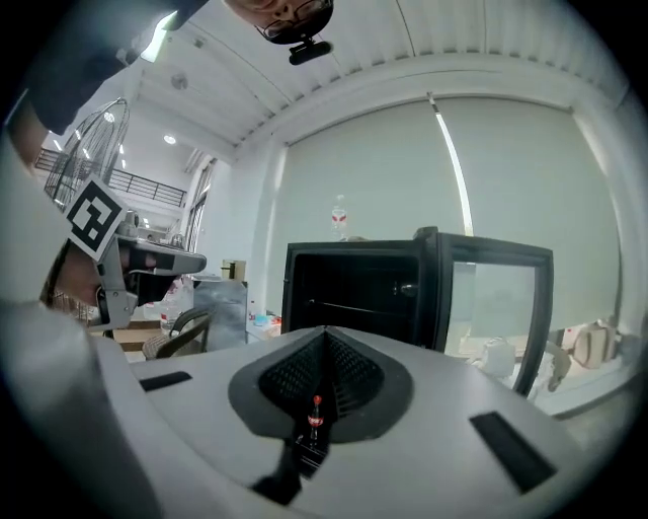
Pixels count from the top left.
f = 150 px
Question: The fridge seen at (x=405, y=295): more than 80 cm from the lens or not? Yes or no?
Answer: no

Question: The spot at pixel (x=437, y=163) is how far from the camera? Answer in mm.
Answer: I'd estimate 872 mm.

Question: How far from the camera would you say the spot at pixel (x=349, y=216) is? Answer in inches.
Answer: Maybe 47.8 in.

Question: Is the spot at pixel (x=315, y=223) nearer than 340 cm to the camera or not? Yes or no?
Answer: yes

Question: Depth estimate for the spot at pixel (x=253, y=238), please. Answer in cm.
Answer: Depth: 154.8 cm.

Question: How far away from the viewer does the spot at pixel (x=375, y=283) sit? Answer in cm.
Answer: 38.5 cm.

